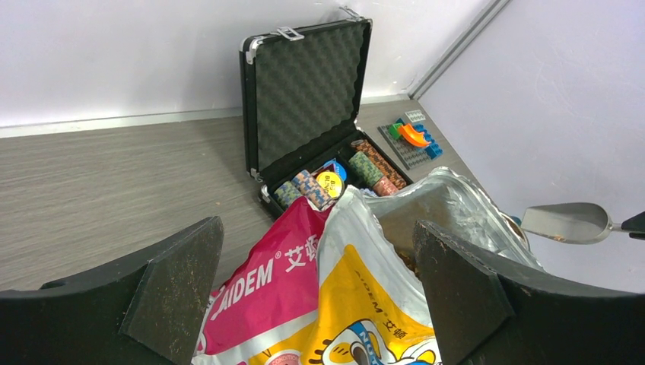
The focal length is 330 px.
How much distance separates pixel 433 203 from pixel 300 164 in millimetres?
280

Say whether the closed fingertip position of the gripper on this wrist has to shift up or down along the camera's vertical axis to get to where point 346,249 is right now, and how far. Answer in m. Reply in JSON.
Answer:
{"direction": "down", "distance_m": 0.028}

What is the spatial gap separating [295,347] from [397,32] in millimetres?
658

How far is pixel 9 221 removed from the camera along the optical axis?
36.6 cm

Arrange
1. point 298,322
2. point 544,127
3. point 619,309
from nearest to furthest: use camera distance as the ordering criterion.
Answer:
point 619,309 < point 298,322 < point 544,127

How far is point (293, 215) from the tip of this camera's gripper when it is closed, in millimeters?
151

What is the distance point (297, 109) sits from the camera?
0.53 meters

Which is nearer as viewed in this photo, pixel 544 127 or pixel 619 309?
pixel 619 309

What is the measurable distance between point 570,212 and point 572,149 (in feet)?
0.76

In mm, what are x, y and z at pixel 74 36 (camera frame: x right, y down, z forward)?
(-291, -172, 381)

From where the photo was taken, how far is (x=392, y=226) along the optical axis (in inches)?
13.23

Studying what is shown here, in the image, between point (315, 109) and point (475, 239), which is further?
point (315, 109)

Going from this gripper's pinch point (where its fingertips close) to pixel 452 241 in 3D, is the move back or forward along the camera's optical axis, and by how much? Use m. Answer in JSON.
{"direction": "back", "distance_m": 0.039}

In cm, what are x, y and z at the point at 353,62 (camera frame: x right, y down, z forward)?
(5.7, -22.6, 61.4)

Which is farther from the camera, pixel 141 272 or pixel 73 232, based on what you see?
pixel 73 232

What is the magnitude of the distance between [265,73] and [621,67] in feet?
2.38

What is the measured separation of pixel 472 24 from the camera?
828 mm

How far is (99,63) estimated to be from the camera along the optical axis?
1.387 ft

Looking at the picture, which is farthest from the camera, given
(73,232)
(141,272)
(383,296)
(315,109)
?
(315,109)

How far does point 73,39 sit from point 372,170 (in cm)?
48.7

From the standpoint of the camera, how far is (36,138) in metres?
0.43

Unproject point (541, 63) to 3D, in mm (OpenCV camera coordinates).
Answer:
(511, -279, 757)

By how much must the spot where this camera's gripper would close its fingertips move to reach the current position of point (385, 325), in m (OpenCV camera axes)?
(0.045, 0.076, 0.068)

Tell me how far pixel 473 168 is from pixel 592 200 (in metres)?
0.28

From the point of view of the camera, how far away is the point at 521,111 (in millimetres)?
808

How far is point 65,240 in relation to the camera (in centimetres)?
38.1

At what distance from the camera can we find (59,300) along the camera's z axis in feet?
0.19
